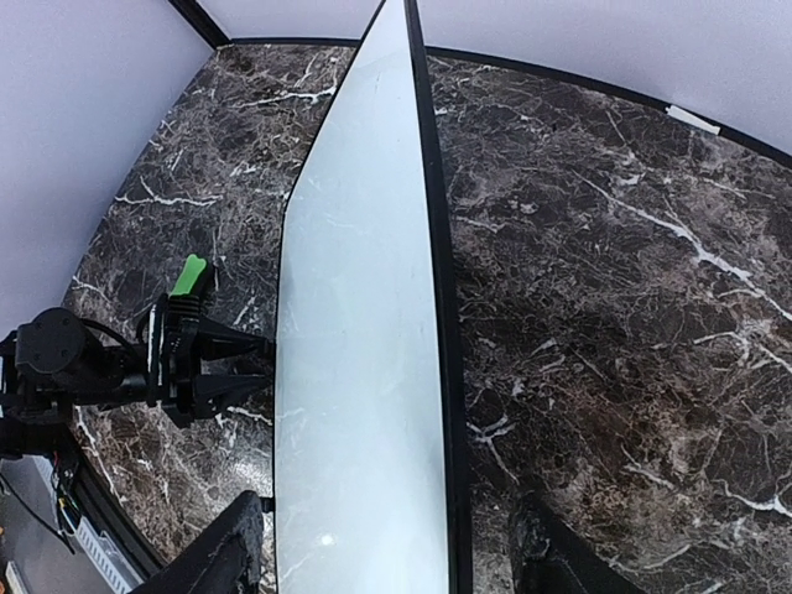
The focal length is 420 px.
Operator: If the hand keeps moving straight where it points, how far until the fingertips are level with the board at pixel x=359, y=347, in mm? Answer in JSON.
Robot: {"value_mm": 98}
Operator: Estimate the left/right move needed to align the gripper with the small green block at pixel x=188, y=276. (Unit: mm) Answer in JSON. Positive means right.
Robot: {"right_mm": -235}
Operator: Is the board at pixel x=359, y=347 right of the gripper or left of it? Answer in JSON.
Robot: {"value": "left"}
